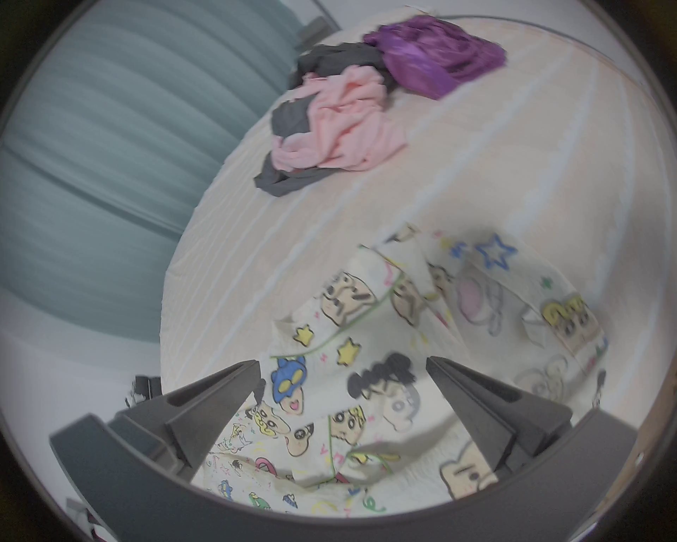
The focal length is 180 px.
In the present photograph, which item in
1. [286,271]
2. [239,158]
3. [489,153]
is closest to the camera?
[489,153]

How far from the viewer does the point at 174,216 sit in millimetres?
1053

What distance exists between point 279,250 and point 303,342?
5.20 inches

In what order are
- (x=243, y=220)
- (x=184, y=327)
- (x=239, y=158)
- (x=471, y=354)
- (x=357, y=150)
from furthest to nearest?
(x=239, y=158) > (x=184, y=327) > (x=243, y=220) > (x=357, y=150) > (x=471, y=354)

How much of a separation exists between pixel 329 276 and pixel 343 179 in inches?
5.02

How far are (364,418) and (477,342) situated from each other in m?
0.10

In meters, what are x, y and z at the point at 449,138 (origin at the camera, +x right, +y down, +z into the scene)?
(0.120, -0.142, 0.151)

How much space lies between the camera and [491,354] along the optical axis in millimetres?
93

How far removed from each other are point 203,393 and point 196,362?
1.404 ft

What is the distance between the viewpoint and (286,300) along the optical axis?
0.21 m

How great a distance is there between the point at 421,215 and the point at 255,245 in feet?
0.83

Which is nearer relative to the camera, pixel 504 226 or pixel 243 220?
pixel 504 226

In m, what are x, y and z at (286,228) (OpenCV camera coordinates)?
(-0.073, -0.061, 0.252)

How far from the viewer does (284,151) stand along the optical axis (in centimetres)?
25.4

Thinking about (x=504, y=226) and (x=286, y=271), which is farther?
(x=286, y=271)

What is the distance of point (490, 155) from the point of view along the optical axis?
0.401 ft

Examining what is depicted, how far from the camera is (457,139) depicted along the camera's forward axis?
5.71 inches

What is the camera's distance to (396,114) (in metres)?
0.21

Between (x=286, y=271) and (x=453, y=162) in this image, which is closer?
(x=453, y=162)

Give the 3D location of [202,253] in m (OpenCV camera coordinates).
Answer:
(-0.416, -0.053, 0.483)

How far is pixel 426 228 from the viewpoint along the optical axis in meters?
0.14

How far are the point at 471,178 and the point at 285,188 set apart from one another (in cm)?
25.3

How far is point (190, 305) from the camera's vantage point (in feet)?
1.43
